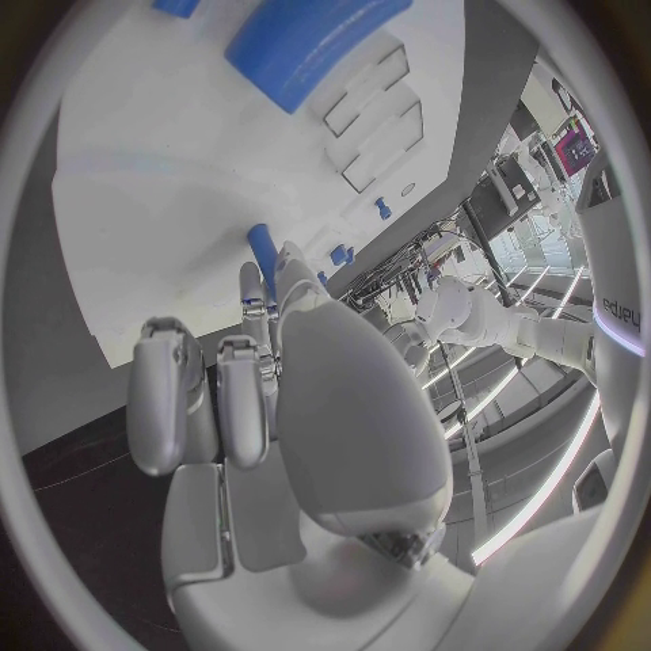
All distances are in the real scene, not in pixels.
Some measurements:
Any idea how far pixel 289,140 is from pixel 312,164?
2.8 cm
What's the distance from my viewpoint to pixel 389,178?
16.4 cm from the camera.
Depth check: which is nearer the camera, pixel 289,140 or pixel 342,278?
Pretty sure it's pixel 289,140.
